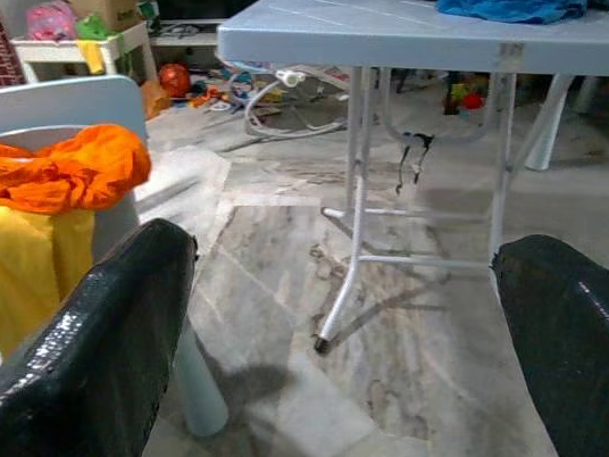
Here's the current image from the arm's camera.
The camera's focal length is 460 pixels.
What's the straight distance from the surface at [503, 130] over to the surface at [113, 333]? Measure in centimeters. 110.8 centimeters
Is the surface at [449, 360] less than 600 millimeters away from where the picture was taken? no
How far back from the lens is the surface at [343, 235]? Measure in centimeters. 142.4 centimeters
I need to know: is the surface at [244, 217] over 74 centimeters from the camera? yes
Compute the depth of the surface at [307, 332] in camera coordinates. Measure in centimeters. 111.1 centimeters
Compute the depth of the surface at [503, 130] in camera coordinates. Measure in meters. 1.036 meters
